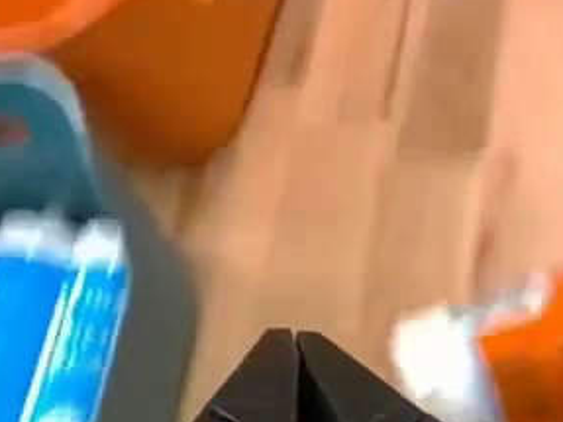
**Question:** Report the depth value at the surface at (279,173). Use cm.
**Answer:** 32.4 cm

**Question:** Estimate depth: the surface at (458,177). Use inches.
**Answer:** 11.4 in

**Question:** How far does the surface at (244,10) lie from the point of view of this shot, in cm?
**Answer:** 31.7 cm

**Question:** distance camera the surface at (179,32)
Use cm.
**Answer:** 26.8 cm

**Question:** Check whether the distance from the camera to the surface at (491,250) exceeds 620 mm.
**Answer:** no

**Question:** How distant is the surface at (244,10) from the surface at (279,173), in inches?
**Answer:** 3.2 in

